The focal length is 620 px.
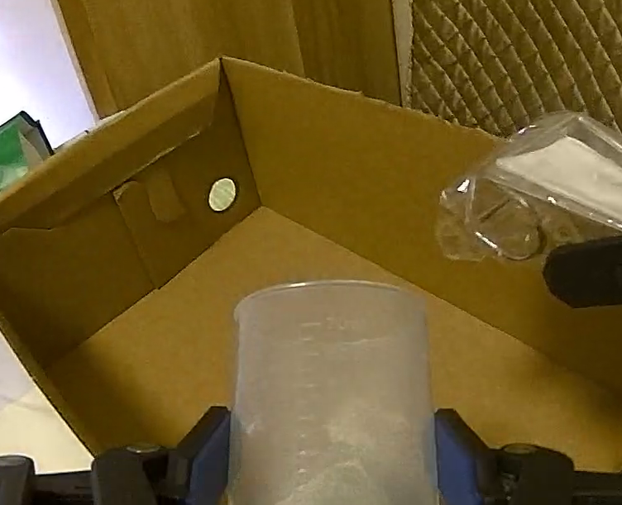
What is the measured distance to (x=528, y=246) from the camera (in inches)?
6.65

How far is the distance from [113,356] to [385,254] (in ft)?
0.618

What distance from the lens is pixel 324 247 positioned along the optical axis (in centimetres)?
42.9

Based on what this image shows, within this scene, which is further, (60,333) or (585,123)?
(60,333)

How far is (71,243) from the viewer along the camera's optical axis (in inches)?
14.20

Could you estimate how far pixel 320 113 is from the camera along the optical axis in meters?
0.350

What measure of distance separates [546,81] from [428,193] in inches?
18.32

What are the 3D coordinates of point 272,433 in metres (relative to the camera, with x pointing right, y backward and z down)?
(-0.009, -0.133, 0.040)

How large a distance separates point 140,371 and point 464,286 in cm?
20.5

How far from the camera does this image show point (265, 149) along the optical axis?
41.9 centimetres

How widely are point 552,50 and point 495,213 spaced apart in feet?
1.944

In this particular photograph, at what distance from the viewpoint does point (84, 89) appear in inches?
24.90

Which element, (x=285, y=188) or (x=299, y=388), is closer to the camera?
(x=299, y=388)

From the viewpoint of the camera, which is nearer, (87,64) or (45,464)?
(45,464)

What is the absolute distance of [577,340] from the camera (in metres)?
0.303

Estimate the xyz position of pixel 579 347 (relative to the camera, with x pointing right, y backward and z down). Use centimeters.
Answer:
(14.3, -30.4, 5.0)

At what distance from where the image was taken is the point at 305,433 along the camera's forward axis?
5.15 inches

